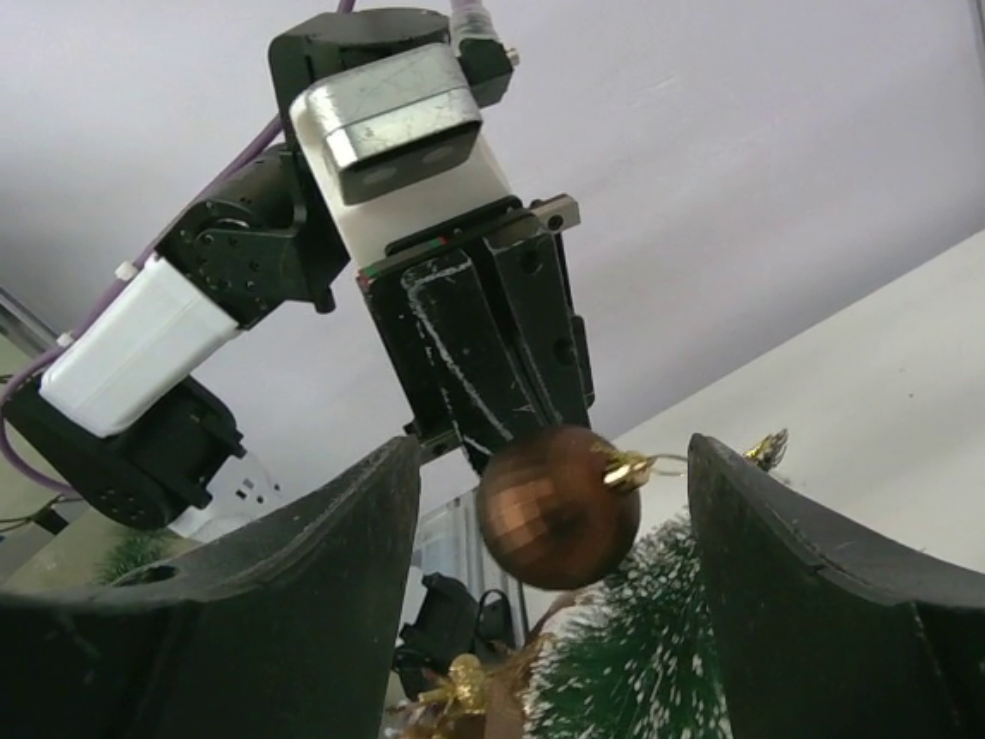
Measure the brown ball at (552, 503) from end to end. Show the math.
Physical size: about 4.6 cm
Endpoints: (516, 440), (597, 580)
Size in the image = sqrt((597 - 516)^2 + (580 - 440)^2) = 162 px
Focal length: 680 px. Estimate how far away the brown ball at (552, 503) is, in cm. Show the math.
Distance = focal length * physical size / size in the image = 680 * 4.6 / 162 = 19.3 cm
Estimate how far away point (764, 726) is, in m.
0.09
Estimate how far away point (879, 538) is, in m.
0.09
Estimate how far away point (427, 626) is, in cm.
55.0
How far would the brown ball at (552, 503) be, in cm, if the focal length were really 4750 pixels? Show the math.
Distance = focal length * physical size / size in the image = 4750 * 4.6 / 162 = 134.9 cm
